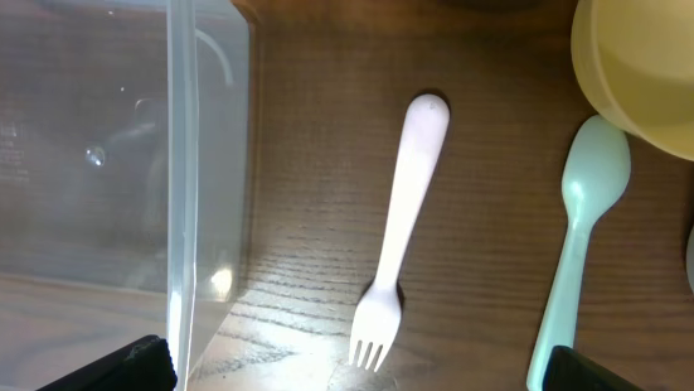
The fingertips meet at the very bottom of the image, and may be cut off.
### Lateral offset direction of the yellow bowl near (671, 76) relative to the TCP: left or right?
right

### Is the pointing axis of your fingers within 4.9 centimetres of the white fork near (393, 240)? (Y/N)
Y.

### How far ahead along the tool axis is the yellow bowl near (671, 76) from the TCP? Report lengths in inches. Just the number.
5.6

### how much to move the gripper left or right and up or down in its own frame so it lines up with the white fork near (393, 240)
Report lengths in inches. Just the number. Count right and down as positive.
[0.8, 1.1]

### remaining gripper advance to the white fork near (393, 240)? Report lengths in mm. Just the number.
127

